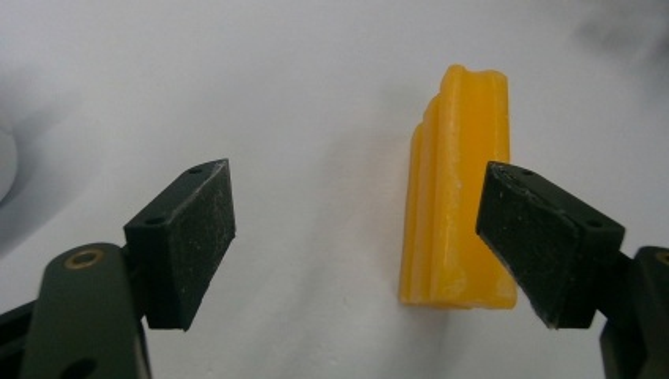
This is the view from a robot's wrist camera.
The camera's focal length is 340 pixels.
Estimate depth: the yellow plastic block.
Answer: 12.7 cm
